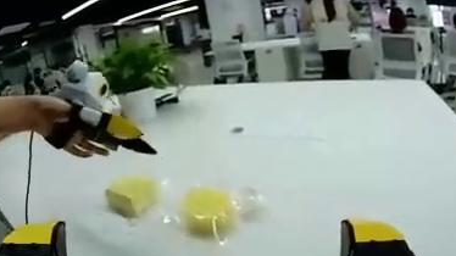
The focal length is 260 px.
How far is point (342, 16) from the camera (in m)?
2.277
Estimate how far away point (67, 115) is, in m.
0.363
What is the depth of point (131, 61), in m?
0.913
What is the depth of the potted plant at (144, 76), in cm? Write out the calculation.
True size ≈ 25.0 cm
Endpoints: (116, 94), (171, 60)
Size in the image = sqrt((171 - 116)^2 + (94 - 60)^2) = 65 px
Depth = focal length * true size / size in the image = 260 * 25.0 / 65 = 100.0 cm
